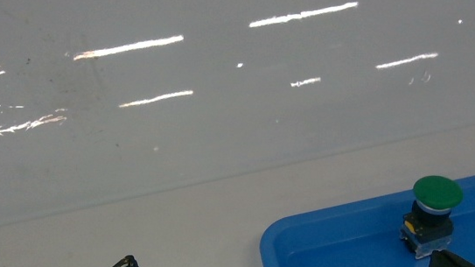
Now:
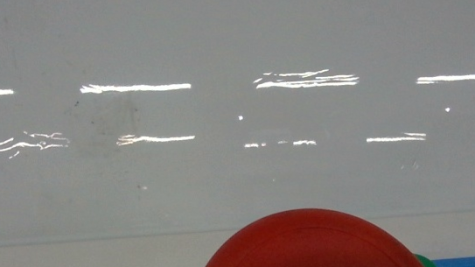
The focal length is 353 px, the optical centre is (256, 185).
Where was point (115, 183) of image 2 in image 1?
[90, 145]
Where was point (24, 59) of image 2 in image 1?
out of view
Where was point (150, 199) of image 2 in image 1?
[132, 157]
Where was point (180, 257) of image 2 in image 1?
[172, 215]
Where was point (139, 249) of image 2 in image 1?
[128, 212]
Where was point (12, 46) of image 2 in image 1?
out of view
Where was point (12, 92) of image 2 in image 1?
out of view
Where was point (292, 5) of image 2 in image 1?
out of view
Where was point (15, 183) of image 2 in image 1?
out of view
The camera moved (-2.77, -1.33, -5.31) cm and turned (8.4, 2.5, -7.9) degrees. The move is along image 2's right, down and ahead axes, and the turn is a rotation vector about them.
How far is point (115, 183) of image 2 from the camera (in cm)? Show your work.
In image 1: (90, 145)
Lens distortion: small
Corrected for the turn = (90, 145) rotated by (-8.4, -2.5, 7.9) degrees = (76, 173)
Parallax in x = 76 - 115 = -39 px
Pixels from centre = 76 - 256 = -180 px
Depth = (focal length * move right - pixels from centre * move ahead) / parallax = (353 * (-2.77) - (-180) * (-5.31)) / (-39) = (-977.81 - 955.8) / (-39) = -1933.61 / (-39) = 49.6 cm
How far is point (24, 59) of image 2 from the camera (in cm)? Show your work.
In image 1: out of view, so can't triangulate
Depth ≈ 45.2 cm
